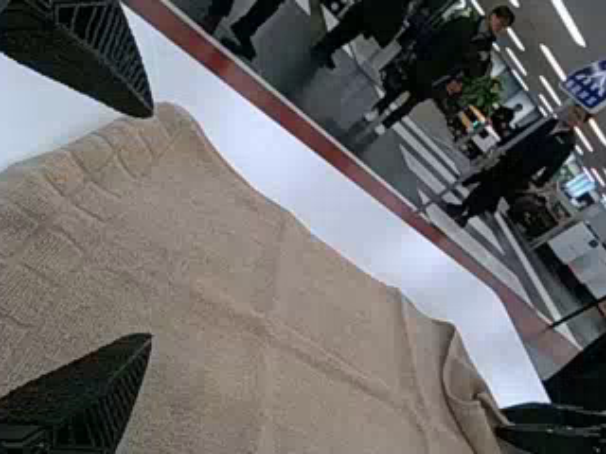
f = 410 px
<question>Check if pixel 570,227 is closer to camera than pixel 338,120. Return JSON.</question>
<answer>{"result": false}</answer>
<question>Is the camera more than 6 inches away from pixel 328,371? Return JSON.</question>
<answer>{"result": true}</answer>
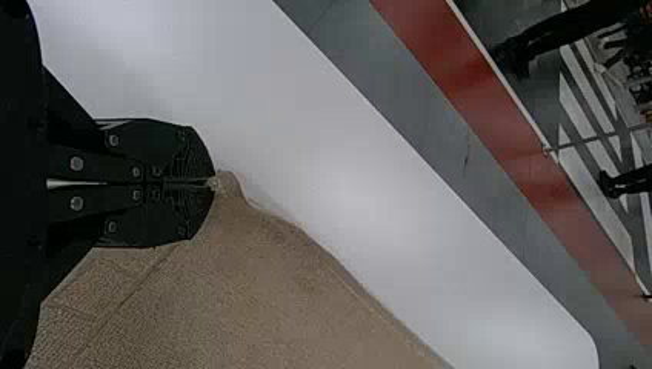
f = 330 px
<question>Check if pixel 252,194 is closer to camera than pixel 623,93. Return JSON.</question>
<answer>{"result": true}</answer>
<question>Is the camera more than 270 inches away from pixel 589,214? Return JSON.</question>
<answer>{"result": false}</answer>
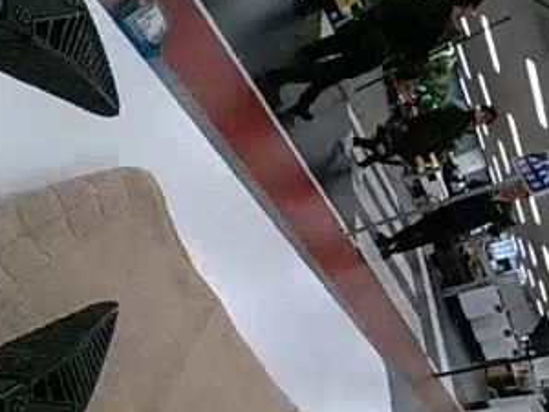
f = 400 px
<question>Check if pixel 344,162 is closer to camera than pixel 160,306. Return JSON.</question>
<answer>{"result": false}</answer>
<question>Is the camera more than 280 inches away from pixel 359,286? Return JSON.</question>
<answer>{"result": false}</answer>
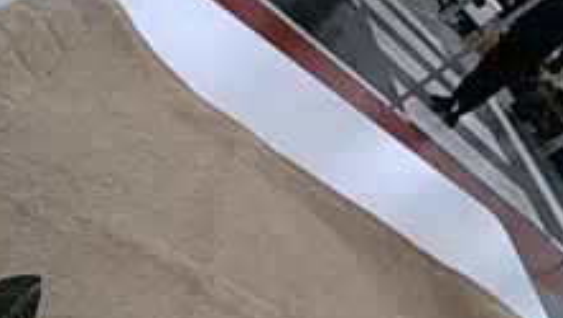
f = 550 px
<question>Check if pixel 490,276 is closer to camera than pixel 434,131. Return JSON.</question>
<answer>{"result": true}</answer>
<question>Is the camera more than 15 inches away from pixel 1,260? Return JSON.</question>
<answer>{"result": false}</answer>
